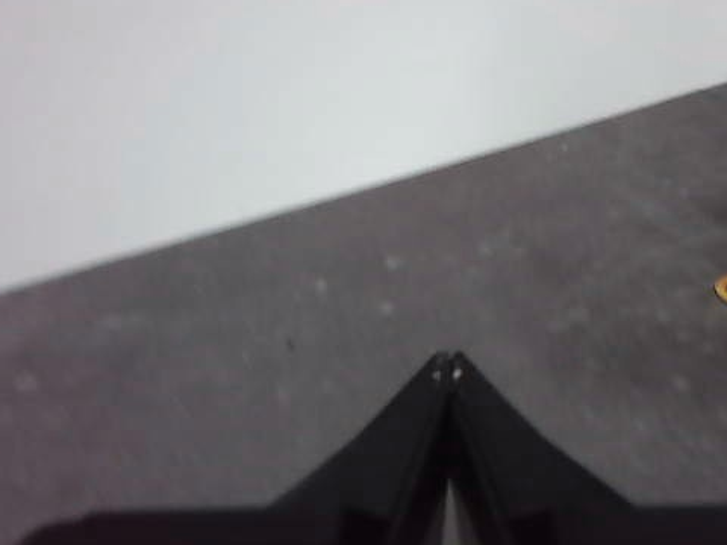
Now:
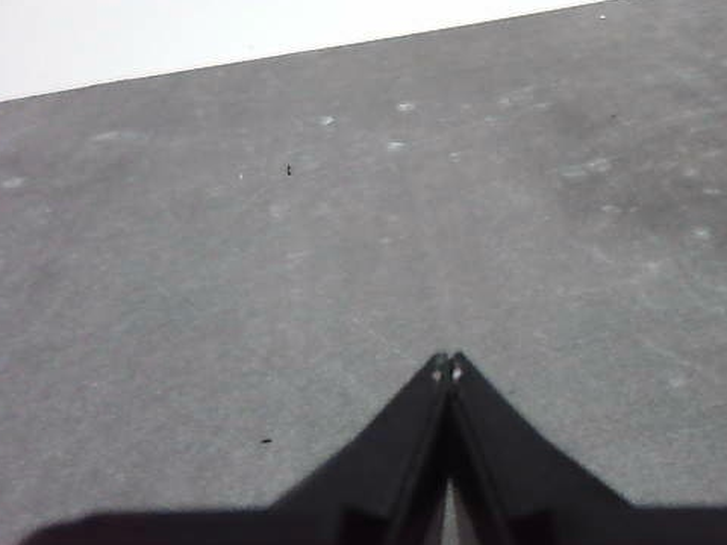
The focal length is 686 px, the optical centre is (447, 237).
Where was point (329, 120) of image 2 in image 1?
[323, 285]
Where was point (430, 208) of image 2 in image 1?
hidden
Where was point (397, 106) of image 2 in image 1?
[385, 264]
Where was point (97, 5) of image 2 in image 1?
[94, 193]
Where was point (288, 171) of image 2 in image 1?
[290, 347]
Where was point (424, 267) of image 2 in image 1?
hidden
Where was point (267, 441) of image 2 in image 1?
out of view
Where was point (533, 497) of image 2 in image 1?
on the gripper
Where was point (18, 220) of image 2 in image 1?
[37, 426]
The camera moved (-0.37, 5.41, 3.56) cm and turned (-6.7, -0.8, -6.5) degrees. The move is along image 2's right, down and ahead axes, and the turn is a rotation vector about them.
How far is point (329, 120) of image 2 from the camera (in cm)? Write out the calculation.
Match in image 1: (323, 285)
Lens distortion: small
With the camera's turn undone = (323, 285) rotated by (6.7, 0.8, 6.5) degrees = (333, 191)
Disparity in y = 191 - 120 = 71 px
Pixels from centre = 191 - 237 = -46 px
Depth = (focal length × move down - pixels from centre × move ahead) / disparity = (686 × 5.41 - (-46) × 3.56) / 71 = (3711.26 - (-163.76)) / 71 = 3875.02 / 71 = 54.6 cm
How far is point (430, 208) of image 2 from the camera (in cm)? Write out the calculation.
Match in image 1: hidden, so can't triangulate
Estimated depth ≈ 41.5 cm
